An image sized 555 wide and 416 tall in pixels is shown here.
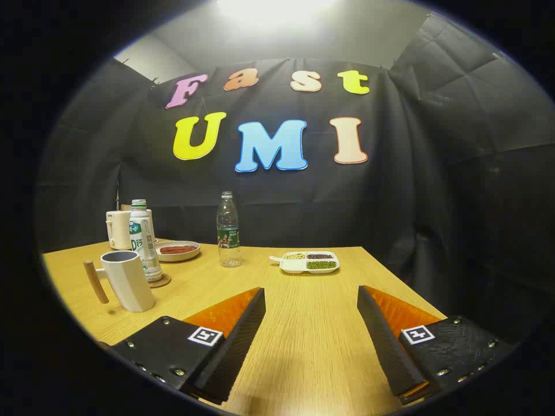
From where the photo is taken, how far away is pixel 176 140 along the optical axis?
89.8 cm

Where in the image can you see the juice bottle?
(144, 245)

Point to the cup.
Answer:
(128, 281)

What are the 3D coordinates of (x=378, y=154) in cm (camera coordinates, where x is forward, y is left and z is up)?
(76.8, -46.3, 29.8)

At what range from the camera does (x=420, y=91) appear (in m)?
0.509

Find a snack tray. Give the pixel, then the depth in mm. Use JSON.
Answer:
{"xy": [309, 262], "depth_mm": 461}

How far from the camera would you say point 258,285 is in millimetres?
369

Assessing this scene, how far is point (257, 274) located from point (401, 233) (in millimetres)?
688

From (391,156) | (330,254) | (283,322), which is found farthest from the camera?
(391,156)

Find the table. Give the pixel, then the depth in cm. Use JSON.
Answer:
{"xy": [309, 346], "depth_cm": 16.5}

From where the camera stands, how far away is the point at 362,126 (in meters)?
0.786

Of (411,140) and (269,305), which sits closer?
(269,305)

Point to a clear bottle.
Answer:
(228, 230)

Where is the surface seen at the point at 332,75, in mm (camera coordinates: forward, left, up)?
(819, -265, 909)

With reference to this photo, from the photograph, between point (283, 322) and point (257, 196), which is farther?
point (257, 196)

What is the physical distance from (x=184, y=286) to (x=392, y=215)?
2.784 ft

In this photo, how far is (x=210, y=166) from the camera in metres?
0.863

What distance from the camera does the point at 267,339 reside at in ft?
0.611

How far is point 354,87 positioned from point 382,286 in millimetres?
1104

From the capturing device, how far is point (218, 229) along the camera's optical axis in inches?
19.87

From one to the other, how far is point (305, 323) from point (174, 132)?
1.167 m

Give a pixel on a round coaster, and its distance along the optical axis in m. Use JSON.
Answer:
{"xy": [161, 281], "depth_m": 0.344}

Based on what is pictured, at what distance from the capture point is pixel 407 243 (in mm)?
717
